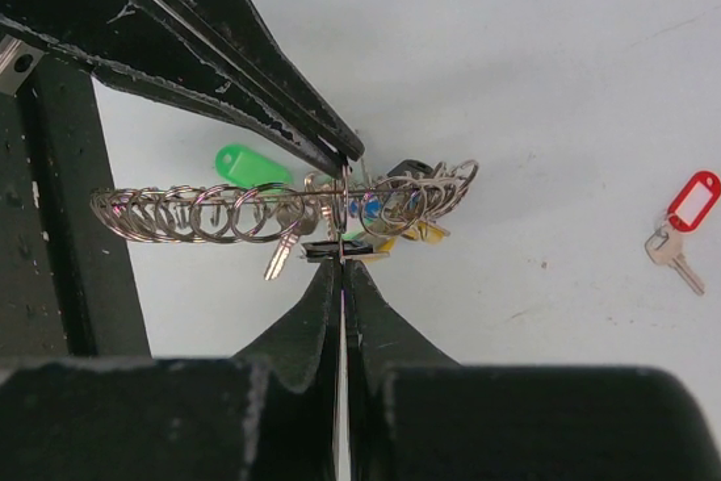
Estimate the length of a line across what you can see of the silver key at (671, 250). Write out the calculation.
Physical size ≈ 4.9 cm
Endpoints: (654, 233), (703, 283)
Size in pixels = √((703 − 654)² + (283 − 233)²) = 70 px
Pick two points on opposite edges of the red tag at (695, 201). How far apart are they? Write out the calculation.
Physical size ≈ 2.4 cm
Endpoints: (681, 191), (709, 212)
Size in pixels = √((709 − 681)² + (212 − 191)²) = 35 px
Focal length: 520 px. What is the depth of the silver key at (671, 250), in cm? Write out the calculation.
Depth = focal length × physical size / size in pixels = 520 × 4.9 / 70 = 36.4 cm
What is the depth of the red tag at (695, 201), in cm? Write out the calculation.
Depth = focal length × physical size / size in pixels = 520 × 2.4 / 35 = 35.7 cm
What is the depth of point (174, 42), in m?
0.11
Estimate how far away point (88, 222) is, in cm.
29.9
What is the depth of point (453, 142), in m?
0.33
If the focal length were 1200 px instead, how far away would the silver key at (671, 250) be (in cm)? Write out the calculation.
Depth = focal length × physical size / size in pixels = 1200 × 4.9 / 70 = 84.0 cm
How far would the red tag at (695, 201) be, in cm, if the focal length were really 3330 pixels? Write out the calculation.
Depth = focal length × physical size / size in pixels = 3330 × 2.4 / 35 = 228.3 cm
